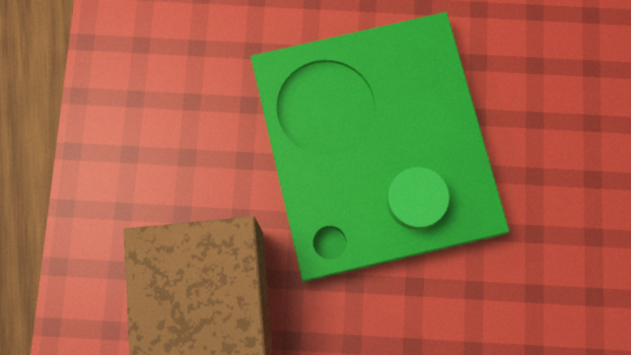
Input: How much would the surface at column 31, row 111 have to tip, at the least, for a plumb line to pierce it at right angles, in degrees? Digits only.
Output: 0
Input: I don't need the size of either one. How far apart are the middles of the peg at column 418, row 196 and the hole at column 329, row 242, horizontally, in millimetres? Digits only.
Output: 45
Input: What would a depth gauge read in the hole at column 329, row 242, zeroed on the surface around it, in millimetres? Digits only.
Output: 9
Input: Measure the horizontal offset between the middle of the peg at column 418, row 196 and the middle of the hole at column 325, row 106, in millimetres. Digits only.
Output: 62
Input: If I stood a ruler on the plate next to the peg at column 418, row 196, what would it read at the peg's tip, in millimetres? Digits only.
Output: 11
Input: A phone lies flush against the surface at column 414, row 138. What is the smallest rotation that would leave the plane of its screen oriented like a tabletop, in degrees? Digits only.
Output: 0
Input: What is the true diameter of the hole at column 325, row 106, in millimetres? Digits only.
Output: 48
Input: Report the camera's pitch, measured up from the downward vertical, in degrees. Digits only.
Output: 11
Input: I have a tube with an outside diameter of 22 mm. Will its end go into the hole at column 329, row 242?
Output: Nope.
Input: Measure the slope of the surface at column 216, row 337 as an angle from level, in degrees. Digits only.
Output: 0
